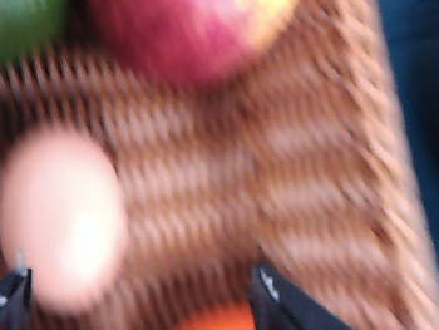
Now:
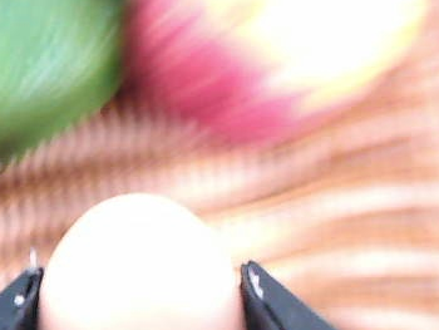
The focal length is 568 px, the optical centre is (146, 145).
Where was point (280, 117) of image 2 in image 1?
[211, 49]
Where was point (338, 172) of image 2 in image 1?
[260, 114]
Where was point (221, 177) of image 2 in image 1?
[158, 118]
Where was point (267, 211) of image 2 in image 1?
[198, 150]
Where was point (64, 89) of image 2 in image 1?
[20, 16]
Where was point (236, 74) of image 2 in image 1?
[175, 4]
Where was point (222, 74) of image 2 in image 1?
[164, 4]
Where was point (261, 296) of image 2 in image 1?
on the gripper
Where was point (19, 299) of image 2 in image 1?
on the gripper
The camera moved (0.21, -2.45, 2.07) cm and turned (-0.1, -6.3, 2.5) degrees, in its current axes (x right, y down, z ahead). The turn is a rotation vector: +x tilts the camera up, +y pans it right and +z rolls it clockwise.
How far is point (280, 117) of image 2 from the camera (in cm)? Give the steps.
Same point in image 1: (211, 49)
Lens distortion: small
Without the rotation = (211, 49) rotated by (0.1, 6.3, -2.5) degrees = (271, 42)
Disparity in y = 42 - 117 = -75 px
Pixels from centre = 42 - 145 = -103 px
Depth = (focal length · move down - pixels from centre · move ahead) / disparity = (568 · (-2.45) - (-103) · 2.07) / (-75) = (-1391.6 - (-213.21)) / (-75) = -1178.39 / (-75) = 15.7 cm
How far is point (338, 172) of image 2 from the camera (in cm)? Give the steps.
Same point in image 1: (260, 114)
Lens distortion: small
Without the rotation = (260, 114) rotated by (0.1, 6.3, -2.5) degrees = (325, 106)
Disparity in y = 106 - 172 = -66 px
Pixels from centre = 106 - 145 = -39 px
Depth = (focal length · move down - pixels from centre · move ahead) / disparity = (568 · (-2.45) - (-39) · 2.07) / (-66) = (-1391.6 - (-80.73)) / (-66) = -1310.87 / (-66) = 19.9 cm
